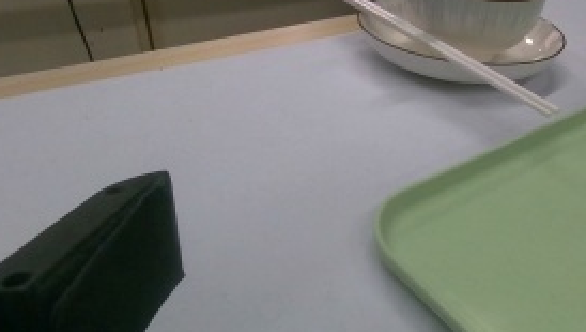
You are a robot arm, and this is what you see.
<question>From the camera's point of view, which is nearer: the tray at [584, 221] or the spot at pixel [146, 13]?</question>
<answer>The tray at [584, 221].</answer>
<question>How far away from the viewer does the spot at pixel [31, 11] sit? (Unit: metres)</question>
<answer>1.333 metres.</answer>
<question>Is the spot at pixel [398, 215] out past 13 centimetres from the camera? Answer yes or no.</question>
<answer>Yes.</answer>
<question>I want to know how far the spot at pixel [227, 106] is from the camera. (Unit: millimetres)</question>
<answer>341 millimetres.</answer>
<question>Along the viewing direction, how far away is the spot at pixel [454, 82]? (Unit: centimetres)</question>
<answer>36.8 centimetres.</answer>
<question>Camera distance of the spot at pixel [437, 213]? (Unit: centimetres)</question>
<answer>23.4 centimetres.</answer>
